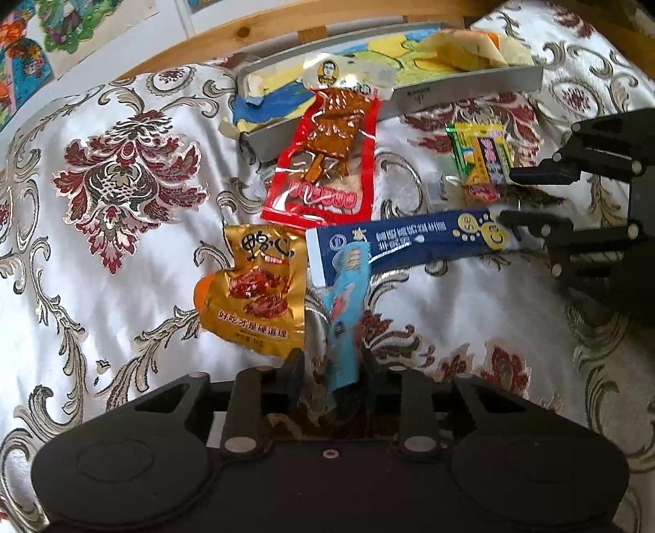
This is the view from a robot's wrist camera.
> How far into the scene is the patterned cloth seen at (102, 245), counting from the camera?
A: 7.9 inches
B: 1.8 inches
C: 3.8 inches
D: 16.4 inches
A
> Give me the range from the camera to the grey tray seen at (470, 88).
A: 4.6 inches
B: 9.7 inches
B
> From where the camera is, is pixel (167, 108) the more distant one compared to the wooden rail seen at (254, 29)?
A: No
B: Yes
A
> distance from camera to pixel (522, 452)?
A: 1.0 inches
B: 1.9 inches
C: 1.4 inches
B
